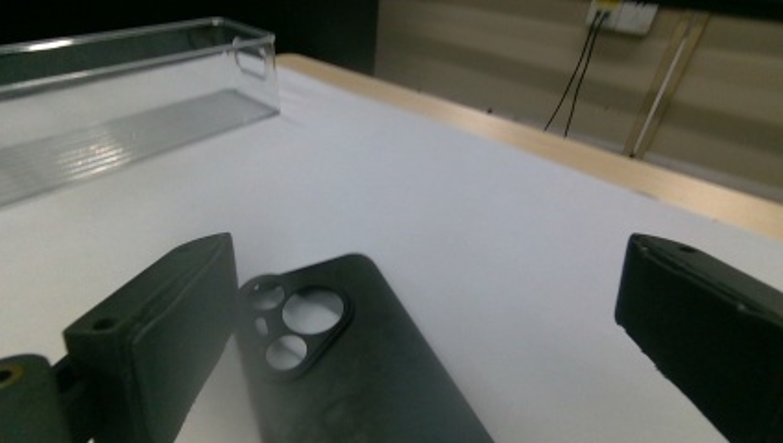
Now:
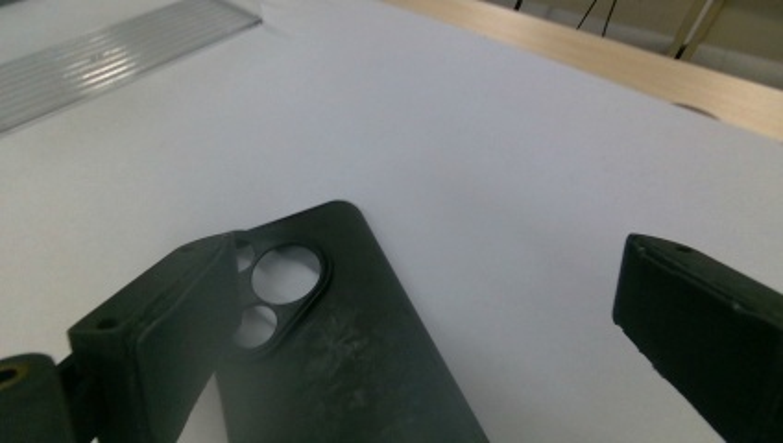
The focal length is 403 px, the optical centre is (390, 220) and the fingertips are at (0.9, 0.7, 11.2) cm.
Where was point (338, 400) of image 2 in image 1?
[364, 412]
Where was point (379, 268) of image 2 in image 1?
[394, 307]
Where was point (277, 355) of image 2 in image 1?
[309, 376]
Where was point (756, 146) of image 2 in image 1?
[696, 222]
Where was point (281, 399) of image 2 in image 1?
[313, 413]
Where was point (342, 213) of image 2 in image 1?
[359, 263]
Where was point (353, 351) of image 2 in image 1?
[375, 373]
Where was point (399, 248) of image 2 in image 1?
[409, 294]
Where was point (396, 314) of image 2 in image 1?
[410, 343]
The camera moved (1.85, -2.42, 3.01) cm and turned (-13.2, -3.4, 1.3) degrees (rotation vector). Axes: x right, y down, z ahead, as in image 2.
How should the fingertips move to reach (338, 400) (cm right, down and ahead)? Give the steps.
Match in image 1: (364, 412)
Lens distortion: small
Without the rotation = (364, 412) rotated by (13.2, 3.4, -1.3) degrees = (392, 308)
Disparity in y = 308 - 400 = -92 px
Pixels from centre = 308 - 220 = 88 px
Depth = (focal length · move down - pixels from centre · move ahead) / disparity = (403 · (-2.42) - 88 · 3.01) / (-92) = (-975.26 - 264.88) / (-92) = -1240.14 / (-92) = 13.5 cm
Right of the camera = (x - centre x) · depth / focal length = (338 - 390) · 13.5 / 403 = -1.7 cm
Down from the camera = (y - centre y) · depth / focal length = (400 - 220) · 13.5 / 403 = 6.0 cm
From the fingertips = (right, down, depth) - fingertips = (-1.7, 6.0, 13.5) - (0.9, 0.7, 11.2) = (-2.6, 5.3, 2.3) cm
Would the fingertips close on that exact spot? no
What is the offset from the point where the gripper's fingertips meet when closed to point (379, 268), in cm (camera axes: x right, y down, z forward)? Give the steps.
Match in image 1: (394, 307)
Lens distortion: small
Without the rotation = (394, 307) rotated by (13.2, 3.4, -1.3) degrees = (419, 213)
Disparity in y = 213 - 268 = -55 px
Pixels from centre = 213 - 220 = -7 px
Depth = (focal length · move down - pixels from centre · move ahead) / disparity = (403 · (-2.42) - (-7) · 3.01) / (-55) = (-975.26 - (-21.07)) / (-55) = -954.19 / (-55) = 17.3 cm
Right of the camera = (x - centre x) · depth / focal length = (379 - 390) · 17.3 / 403 = -0.5 cm
Down from the camera = (y - centre y) · depth / focal length = (268 - 220) · 17.3 / 403 = 2.1 cm
From the fingertips = (right, down, depth) - fingertips = (-0.5, 2.1, 17.3) - (0.9, 0.7, 11.2) = (-1.4, 1.4, 6.1) cm
Would the fingertips close on that exact spot? no
